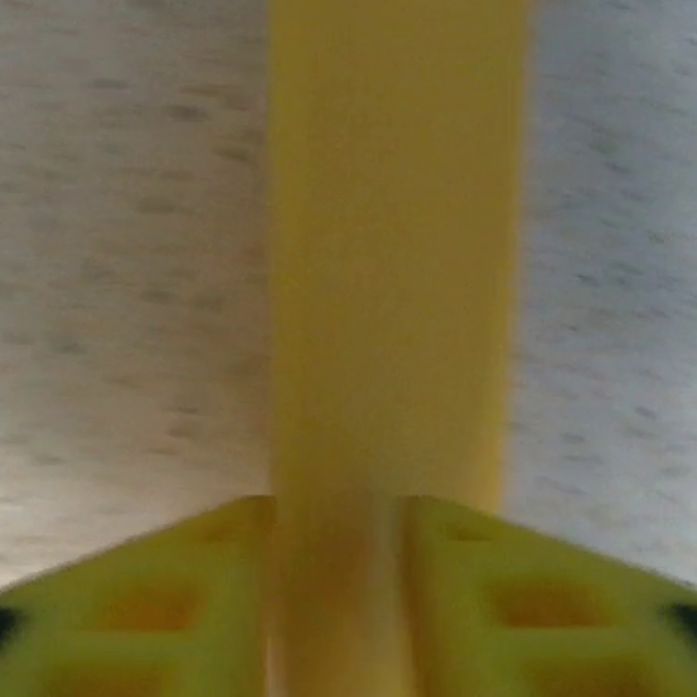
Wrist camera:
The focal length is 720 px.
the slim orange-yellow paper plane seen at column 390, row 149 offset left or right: Right 1.0 centimeters
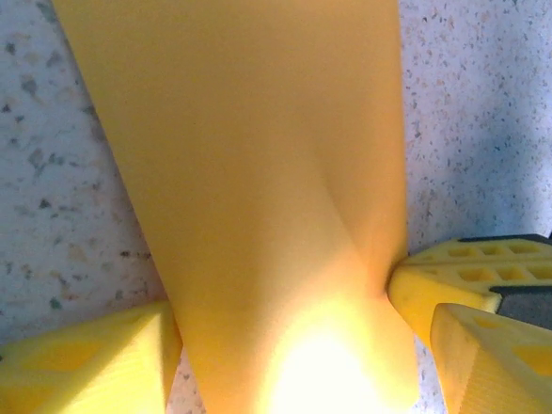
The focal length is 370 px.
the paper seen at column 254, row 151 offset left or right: Left 1.4 centimeters
